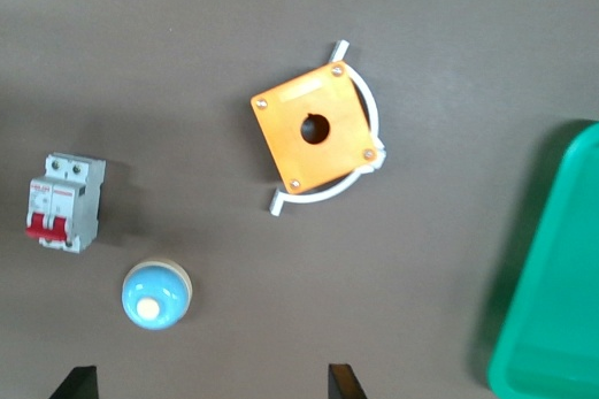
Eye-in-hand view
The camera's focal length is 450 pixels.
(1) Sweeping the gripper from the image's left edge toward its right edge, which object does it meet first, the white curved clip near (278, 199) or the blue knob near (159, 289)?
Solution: the blue knob
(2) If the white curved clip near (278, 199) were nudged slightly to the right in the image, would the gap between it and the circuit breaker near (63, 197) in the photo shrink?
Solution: no
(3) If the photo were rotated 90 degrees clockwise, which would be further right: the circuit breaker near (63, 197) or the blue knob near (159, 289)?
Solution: the circuit breaker
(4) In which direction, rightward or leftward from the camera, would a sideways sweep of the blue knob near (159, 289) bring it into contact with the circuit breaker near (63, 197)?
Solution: leftward
